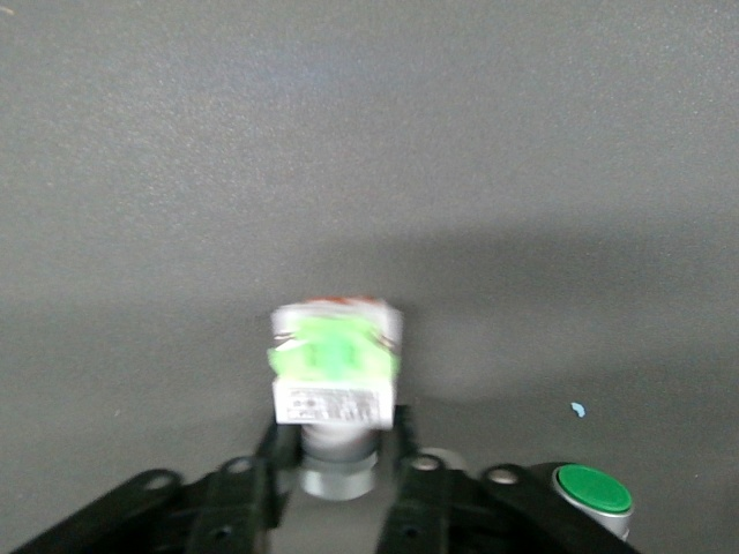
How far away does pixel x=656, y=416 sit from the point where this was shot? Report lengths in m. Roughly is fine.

0.17 m, roughly.

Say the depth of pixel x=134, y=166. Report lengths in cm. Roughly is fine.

I'd estimate 16 cm.

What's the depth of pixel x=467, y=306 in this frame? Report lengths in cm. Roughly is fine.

Roughly 16 cm from the viewpoint.

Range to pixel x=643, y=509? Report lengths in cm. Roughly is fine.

18 cm, roughly.

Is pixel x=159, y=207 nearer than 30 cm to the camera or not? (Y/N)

Y

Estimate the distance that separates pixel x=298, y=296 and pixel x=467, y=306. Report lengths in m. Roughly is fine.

Roughly 0.06 m in a straight line.

